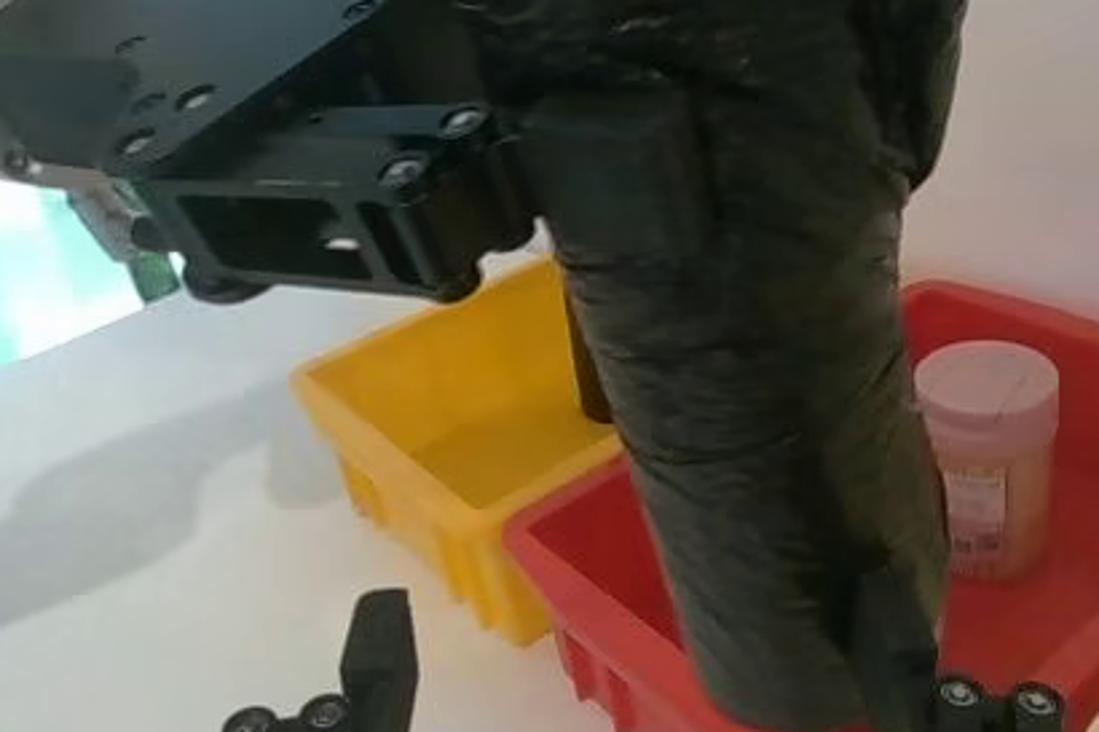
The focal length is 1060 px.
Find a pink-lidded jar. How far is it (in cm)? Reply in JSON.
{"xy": [990, 392], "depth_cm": 37.1}
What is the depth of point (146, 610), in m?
0.48
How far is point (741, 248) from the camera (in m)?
0.13
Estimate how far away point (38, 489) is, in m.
0.57
